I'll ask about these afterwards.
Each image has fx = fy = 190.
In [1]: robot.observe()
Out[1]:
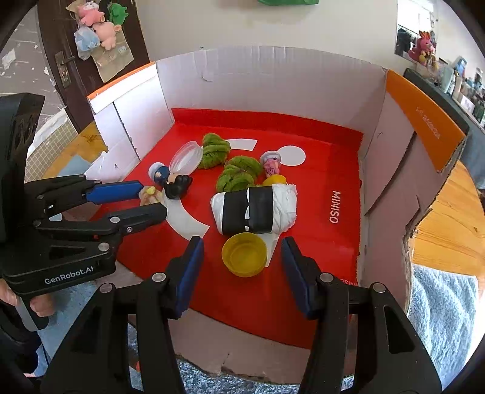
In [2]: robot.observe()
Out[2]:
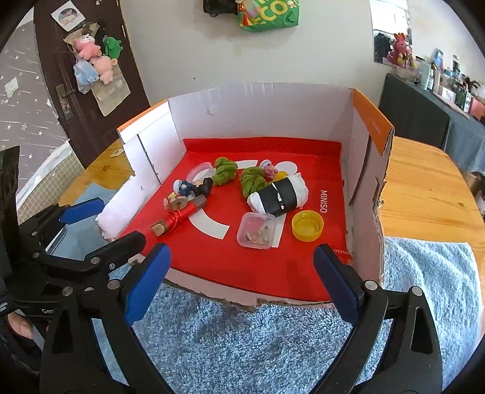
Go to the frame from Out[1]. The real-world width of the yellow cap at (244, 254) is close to 31 mm.
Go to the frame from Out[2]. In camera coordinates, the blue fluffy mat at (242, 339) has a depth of 114 mm.
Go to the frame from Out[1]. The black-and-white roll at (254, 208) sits 131 mm from the camera.
